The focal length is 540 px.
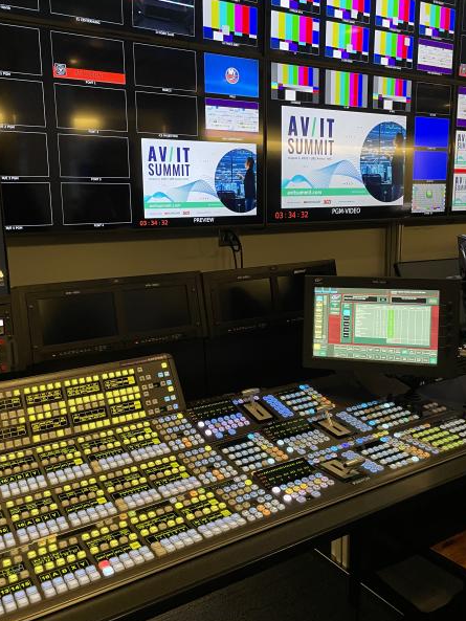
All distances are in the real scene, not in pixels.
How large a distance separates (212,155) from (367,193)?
83 centimetres

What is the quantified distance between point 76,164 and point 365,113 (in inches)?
54.6

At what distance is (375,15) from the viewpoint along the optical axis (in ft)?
8.13

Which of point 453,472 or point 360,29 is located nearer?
point 453,472

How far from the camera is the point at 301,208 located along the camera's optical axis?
2389mm

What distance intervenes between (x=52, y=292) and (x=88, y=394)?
1.06 feet

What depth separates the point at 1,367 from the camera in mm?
1358

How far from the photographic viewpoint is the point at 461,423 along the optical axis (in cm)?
150

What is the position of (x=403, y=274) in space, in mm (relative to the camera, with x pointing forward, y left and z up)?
(2281, -720, 151)

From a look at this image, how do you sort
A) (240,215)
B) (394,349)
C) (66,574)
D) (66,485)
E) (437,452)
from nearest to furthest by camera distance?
(66,574) → (66,485) → (437,452) → (394,349) → (240,215)

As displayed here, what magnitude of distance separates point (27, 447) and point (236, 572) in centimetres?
59

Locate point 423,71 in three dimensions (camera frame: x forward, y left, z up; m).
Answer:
(2.67, -0.95, 1.19)

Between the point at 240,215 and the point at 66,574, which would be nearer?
the point at 66,574

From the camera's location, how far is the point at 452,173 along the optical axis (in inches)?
113

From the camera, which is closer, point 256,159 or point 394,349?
point 394,349

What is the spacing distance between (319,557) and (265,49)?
2103mm

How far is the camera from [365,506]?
1130mm

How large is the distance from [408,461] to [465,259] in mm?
1104

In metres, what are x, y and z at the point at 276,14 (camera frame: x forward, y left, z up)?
(2.20, -0.18, 1.22)

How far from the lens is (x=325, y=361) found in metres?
1.70

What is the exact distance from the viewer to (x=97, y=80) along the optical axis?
1.87 m

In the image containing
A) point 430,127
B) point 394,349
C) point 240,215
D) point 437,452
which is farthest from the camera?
point 430,127

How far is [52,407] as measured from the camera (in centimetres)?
133
